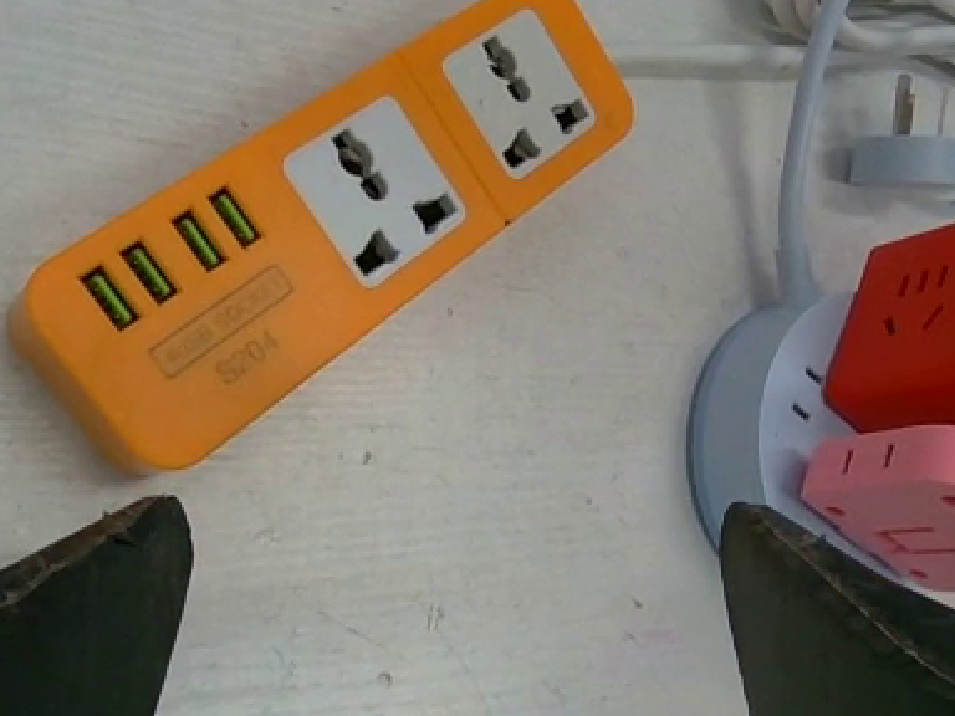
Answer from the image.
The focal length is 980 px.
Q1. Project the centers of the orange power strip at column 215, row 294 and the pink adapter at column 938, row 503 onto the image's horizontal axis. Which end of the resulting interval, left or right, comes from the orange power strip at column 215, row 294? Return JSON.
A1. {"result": "left"}

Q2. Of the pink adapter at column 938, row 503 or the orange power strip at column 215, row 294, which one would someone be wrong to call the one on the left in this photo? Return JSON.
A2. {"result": "the pink adapter"}

